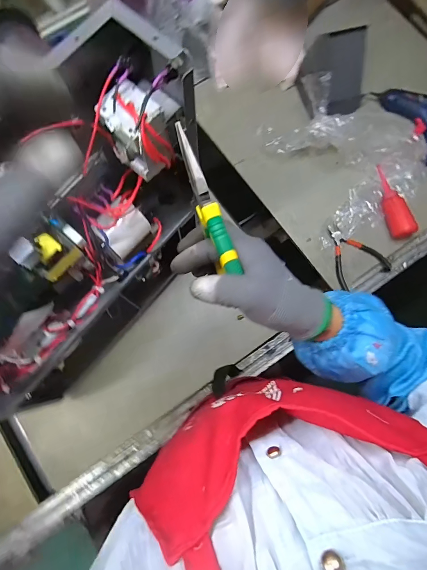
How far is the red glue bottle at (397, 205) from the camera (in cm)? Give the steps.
Edge pixels: (377, 166), (411, 236)
True size ≈ 17.0 cm
Apparent size = √((411 − 377)² + (236 − 166)²) = 78 px
Focal length ≈ 320 px
Distance = focal length × true size ÷ apparent size = 320 × 17.0 ÷ 78 = 69.7 cm
